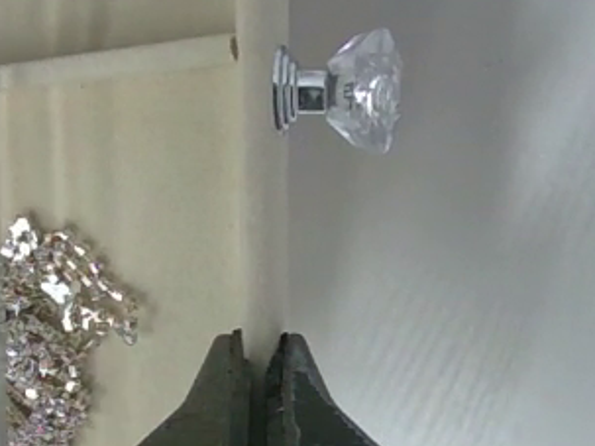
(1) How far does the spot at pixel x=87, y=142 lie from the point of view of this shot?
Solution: 0.145 m
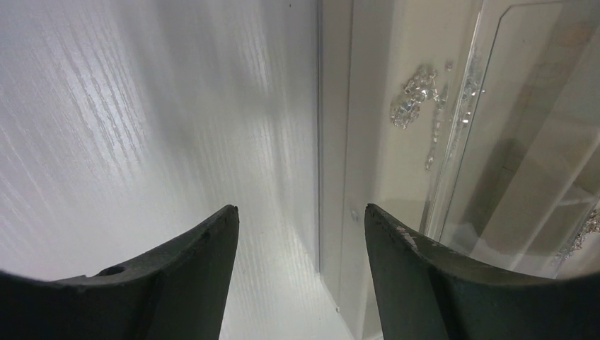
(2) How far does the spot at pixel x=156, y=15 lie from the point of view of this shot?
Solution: 0.135 m
